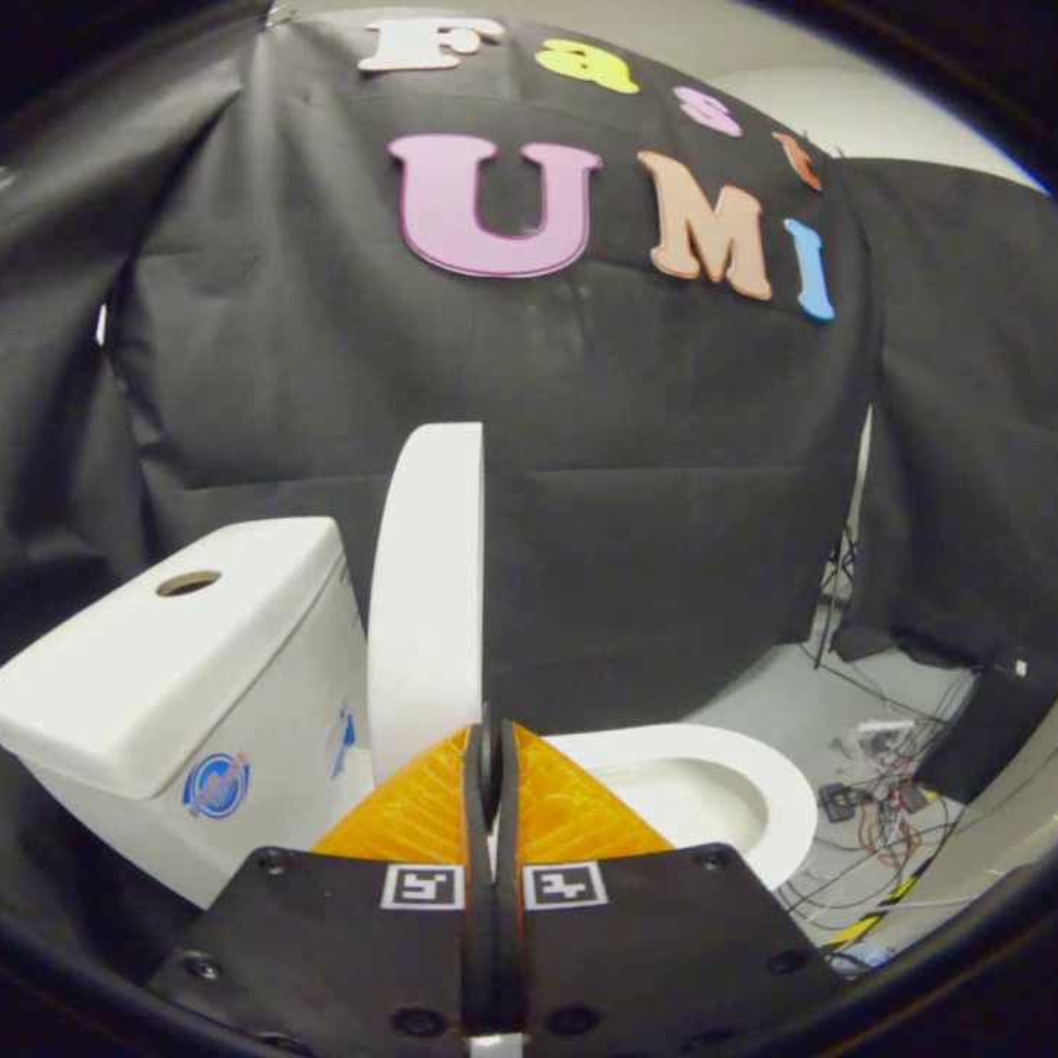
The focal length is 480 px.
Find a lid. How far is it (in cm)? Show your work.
Location: (426, 567)
Edges: (371, 603), (481, 603)
Apparent span = 481 - 371 = 110 px
Real span ≈ 3.3 cm
Depth = focal length × real span / apparent span = 480 × 3.3 / 110 = 14.4 cm
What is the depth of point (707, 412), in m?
0.719
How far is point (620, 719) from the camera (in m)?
0.918
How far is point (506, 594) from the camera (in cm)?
72.0
